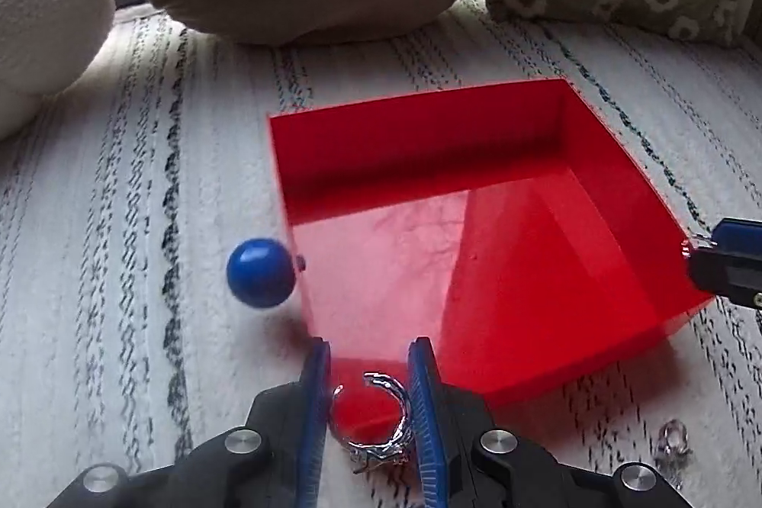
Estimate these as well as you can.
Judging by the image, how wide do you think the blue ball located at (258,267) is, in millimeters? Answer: Edge to edge, the blue ball located at (258,267) spans 33 mm.
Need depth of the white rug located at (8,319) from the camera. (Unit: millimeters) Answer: The white rug located at (8,319) is at a depth of 242 mm.
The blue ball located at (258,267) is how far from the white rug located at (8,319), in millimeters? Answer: The white rug located at (8,319) and the blue ball located at (258,267) are 191 mm apart.
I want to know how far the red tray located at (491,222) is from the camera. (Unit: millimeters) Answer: By my estimate, the red tray located at (491,222) is 281 mm from the camera.
